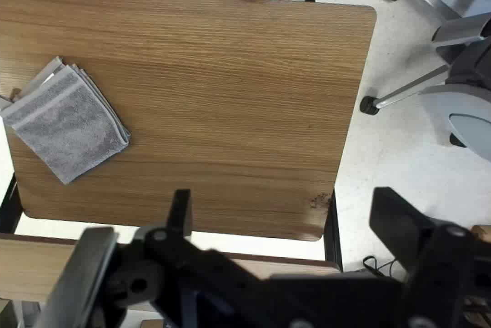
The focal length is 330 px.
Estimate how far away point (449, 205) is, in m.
1.491
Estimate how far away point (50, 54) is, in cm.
54.6
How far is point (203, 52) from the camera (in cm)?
53.4
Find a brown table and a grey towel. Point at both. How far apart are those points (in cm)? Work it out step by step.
Brown table: pixel (230, 100), depth ≈ 56.5 cm
Grey towel: pixel (67, 125), depth ≈ 56.4 cm
Offset in the image plane ≈ 27.8 cm
Depth offset = 56.5 − 56.4 = 0.1 cm
Straight-line distance = √(offset in the image plane² + depth offset²) = √(27.8² + 0.1²) = 27.8 cm
